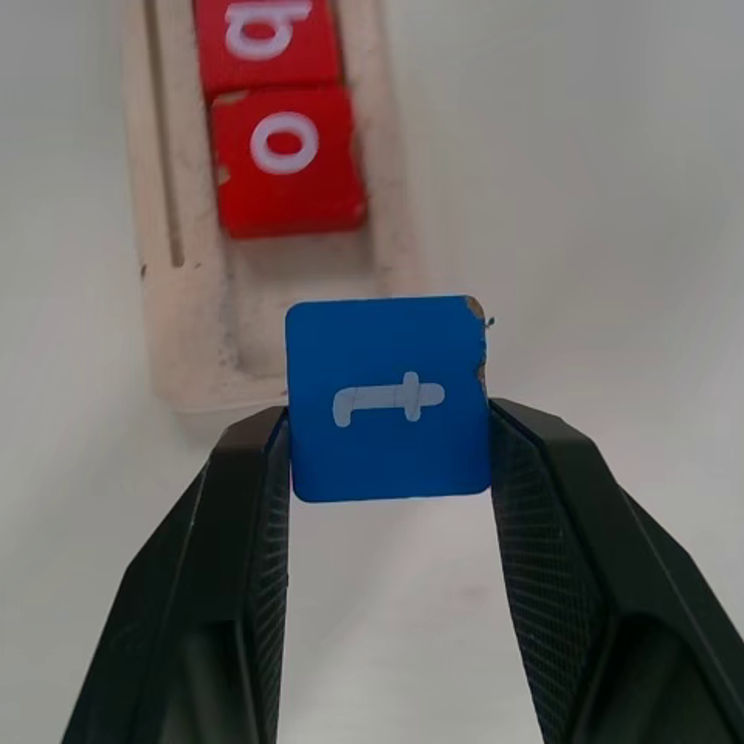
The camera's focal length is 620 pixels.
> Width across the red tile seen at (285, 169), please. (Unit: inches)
1.2 in.
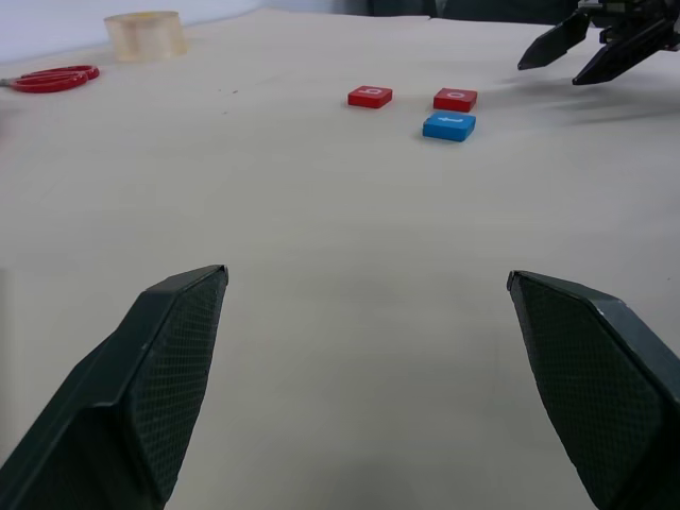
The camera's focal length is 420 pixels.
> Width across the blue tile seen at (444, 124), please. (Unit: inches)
1.3 in.
